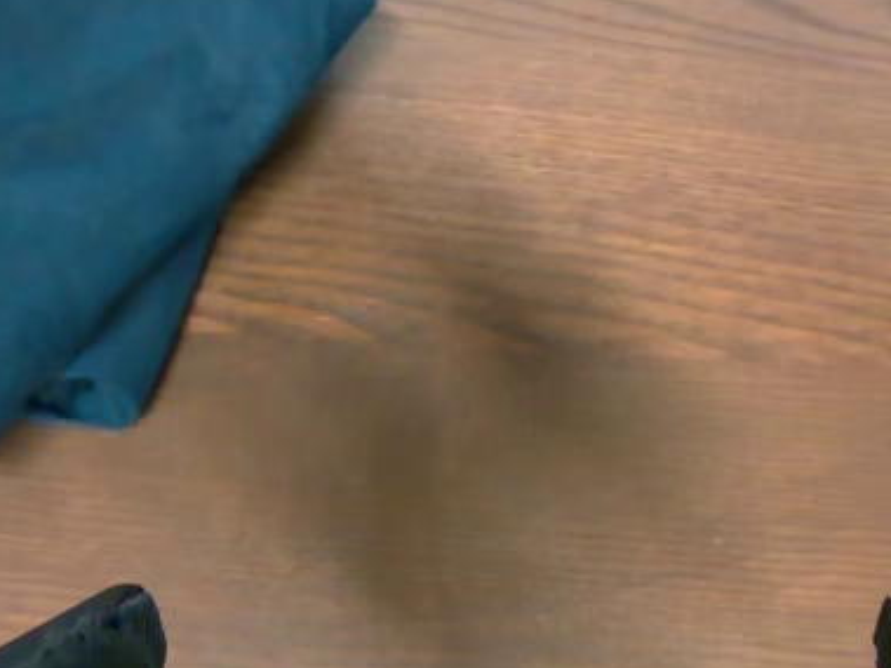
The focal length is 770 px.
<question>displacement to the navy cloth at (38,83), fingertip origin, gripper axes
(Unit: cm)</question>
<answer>left: 18.1 cm, up: 3.9 cm, forward: 22.8 cm</answer>
